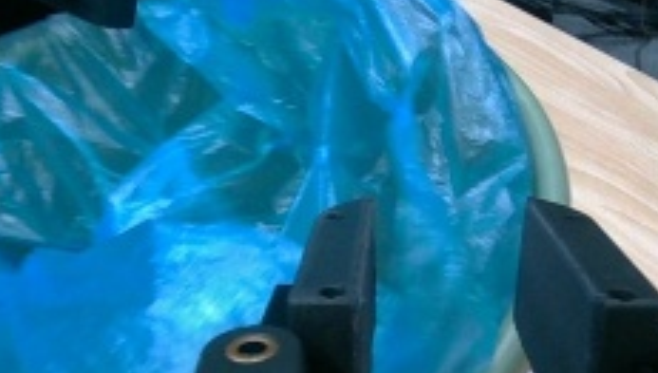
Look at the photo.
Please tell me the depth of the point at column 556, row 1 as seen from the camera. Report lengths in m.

It's about 1.659 m away.

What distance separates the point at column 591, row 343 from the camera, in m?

I'd say 0.070 m.

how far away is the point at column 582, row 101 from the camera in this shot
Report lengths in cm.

About 48.5 cm from the camera.

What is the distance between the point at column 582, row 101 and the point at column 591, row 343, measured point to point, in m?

0.457 m

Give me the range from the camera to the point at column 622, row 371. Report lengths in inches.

Estimated at 2.8 in.

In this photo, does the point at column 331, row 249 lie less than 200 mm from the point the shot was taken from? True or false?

true

